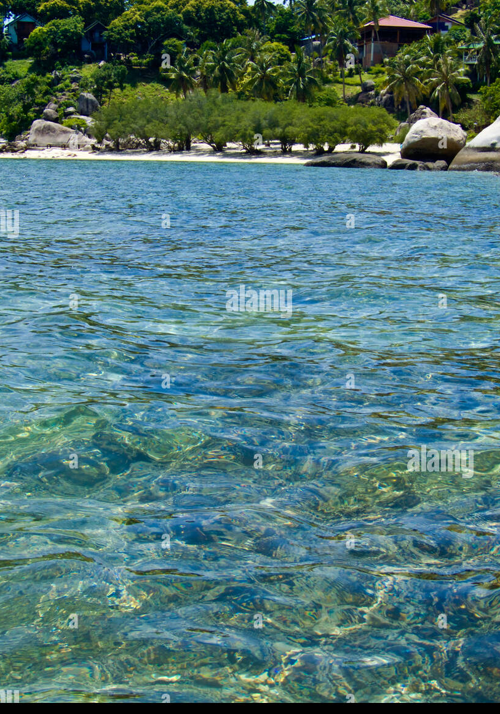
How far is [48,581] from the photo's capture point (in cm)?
348

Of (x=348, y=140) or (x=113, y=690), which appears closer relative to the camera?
(x=113, y=690)

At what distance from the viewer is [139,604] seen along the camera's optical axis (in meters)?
3.33

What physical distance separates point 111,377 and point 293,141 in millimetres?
52256

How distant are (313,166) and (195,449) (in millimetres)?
45687

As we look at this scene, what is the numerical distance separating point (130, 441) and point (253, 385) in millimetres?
1484

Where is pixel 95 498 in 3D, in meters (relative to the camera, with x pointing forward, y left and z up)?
(4.29, 0.93, -0.85)

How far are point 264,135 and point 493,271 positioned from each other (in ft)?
150

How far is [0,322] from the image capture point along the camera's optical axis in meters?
8.16

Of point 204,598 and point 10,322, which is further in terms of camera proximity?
point 10,322

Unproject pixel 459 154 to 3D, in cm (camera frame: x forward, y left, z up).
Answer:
(4074, -1229, 1184)

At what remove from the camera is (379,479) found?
14.6 feet

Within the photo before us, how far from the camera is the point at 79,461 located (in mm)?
4767

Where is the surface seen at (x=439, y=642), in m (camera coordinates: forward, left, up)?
(3.07, -0.81, -1.22)

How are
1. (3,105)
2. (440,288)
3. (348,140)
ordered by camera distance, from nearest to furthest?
1. (440,288)
2. (348,140)
3. (3,105)

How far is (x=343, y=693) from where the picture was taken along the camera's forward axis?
2827 millimetres

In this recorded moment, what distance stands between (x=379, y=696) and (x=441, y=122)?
44944mm

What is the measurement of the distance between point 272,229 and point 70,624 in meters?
14.6

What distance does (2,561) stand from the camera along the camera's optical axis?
3618mm

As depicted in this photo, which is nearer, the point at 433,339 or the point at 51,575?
the point at 51,575

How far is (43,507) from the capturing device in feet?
13.7

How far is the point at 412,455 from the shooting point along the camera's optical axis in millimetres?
4749

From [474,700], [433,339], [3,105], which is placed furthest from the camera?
[3,105]
